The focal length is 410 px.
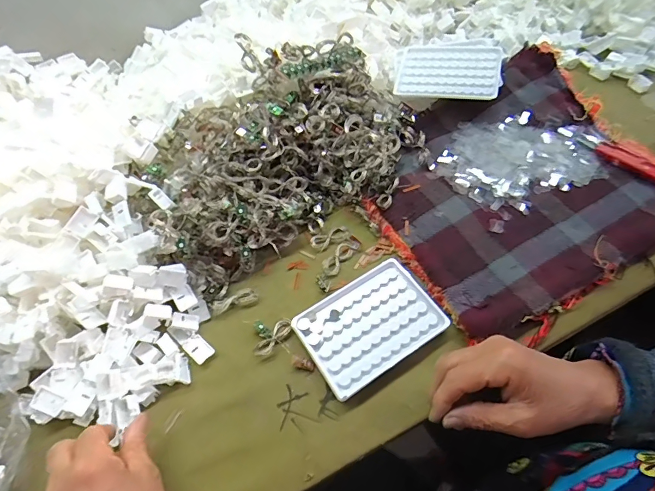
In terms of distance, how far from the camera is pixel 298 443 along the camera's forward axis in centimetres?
36.8

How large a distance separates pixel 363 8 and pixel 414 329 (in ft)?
1.555

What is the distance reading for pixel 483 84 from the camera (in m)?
0.516

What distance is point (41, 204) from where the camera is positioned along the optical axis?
41.6cm

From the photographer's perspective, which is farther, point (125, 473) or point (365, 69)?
point (365, 69)

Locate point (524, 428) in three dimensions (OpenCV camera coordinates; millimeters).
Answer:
(144, 133, 298)

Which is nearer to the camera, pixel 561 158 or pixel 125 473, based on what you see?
pixel 125 473

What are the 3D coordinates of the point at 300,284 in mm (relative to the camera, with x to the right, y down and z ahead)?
(-30, 43, 456)

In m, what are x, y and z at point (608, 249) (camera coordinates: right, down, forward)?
(0.295, 0.004, 0.425)

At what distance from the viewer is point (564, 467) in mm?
403

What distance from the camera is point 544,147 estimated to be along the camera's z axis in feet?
1.635

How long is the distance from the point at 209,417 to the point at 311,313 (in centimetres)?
13.5

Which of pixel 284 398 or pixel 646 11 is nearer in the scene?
pixel 284 398

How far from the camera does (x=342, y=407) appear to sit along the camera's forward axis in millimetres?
380

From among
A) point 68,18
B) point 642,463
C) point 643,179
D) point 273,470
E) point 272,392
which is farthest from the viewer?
point 68,18

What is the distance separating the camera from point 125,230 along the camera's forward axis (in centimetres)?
42.0

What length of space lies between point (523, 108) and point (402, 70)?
6.68 inches

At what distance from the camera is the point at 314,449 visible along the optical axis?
0.363m

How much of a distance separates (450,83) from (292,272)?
0.321m

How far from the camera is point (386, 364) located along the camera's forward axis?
1.268 ft

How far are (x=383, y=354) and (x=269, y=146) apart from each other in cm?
25.1

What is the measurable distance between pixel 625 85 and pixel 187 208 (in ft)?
2.071

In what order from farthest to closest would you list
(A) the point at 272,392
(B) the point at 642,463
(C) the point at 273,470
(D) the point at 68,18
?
(D) the point at 68,18 → (A) the point at 272,392 → (C) the point at 273,470 → (B) the point at 642,463
